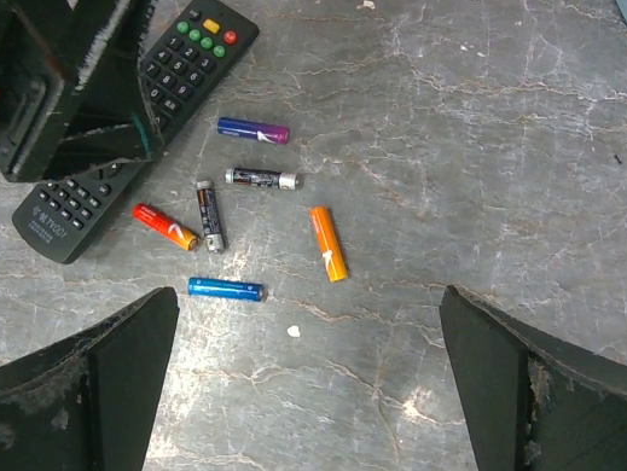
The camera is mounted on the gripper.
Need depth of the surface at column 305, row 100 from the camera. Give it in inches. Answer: 11.3 in
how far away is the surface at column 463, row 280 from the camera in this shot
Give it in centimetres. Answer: 26.0 cm
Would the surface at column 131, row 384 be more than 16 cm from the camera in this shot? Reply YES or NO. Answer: NO
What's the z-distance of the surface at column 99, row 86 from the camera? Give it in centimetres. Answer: 20.0 cm
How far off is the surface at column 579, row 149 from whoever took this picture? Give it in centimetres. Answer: 26.1 cm
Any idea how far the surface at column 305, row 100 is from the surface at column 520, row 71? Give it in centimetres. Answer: 12.6 cm
